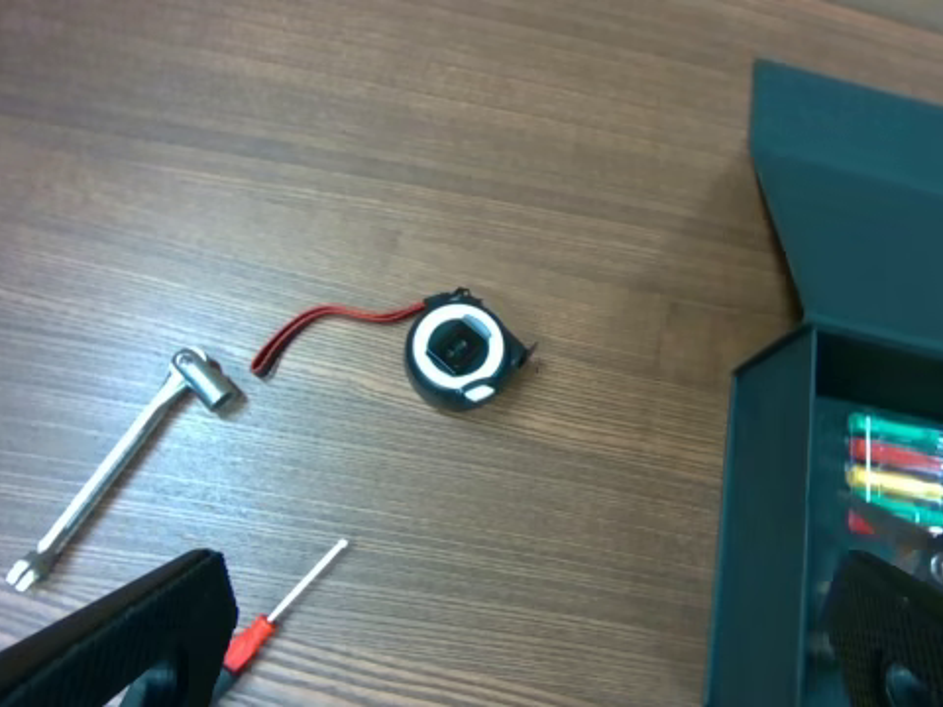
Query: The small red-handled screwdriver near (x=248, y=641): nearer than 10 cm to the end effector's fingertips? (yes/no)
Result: no
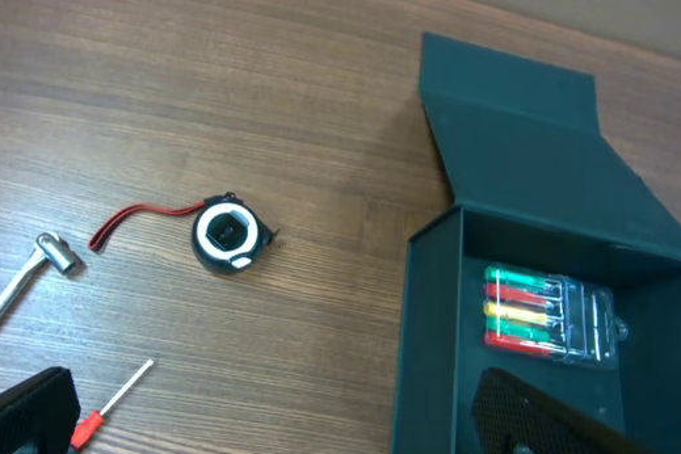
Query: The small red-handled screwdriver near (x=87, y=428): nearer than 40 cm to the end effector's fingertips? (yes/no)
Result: yes
